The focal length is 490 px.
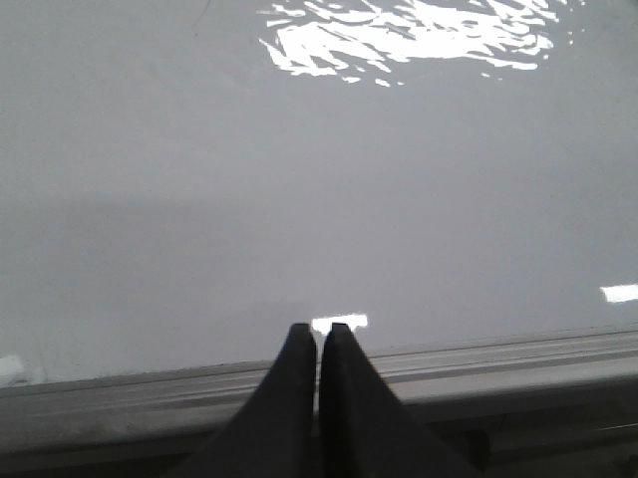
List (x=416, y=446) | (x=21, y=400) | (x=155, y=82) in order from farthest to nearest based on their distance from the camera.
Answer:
1. (x=155, y=82)
2. (x=21, y=400)
3. (x=416, y=446)

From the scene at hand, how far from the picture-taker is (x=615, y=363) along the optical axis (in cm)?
17.0

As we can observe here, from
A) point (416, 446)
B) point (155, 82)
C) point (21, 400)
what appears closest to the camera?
point (416, 446)

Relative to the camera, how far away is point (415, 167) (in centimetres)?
17.8

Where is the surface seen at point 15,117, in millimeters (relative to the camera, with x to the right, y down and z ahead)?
(-102, -34, 166)

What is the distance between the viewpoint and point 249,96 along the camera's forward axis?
0.579 feet

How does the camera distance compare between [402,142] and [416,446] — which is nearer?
[416,446]

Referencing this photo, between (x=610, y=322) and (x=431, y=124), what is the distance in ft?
0.31

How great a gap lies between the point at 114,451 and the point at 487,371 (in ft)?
0.40

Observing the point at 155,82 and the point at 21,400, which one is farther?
the point at 155,82

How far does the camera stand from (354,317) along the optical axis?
16.7 centimetres

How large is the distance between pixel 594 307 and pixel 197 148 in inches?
5.89

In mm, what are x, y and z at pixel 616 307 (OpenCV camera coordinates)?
(105, 31, 175)

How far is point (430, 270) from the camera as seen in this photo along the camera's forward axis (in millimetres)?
172

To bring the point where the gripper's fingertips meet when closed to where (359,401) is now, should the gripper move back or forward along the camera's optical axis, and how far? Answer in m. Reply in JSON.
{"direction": "back", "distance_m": 0.036}

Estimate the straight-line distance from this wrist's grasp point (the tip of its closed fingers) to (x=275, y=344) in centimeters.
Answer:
5.0

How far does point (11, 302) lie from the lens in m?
0.16

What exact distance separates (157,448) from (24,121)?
0.12 m

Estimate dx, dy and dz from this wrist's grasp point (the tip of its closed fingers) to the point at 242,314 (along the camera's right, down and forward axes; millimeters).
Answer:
(-25, -1, 48)

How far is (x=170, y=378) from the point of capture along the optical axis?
0.16m

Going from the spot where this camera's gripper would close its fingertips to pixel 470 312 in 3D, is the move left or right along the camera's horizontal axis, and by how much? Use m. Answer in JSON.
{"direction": "right", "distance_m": 0.053}

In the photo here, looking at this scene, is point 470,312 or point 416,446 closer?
point 416,446

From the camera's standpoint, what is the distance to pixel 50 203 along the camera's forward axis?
162 millimetres

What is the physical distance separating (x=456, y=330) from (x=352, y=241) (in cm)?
4.7

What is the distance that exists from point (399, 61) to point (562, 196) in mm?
79

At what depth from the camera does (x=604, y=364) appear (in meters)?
0.17

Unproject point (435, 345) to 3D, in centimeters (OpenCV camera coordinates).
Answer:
(3.9, 4.3, 16.8)
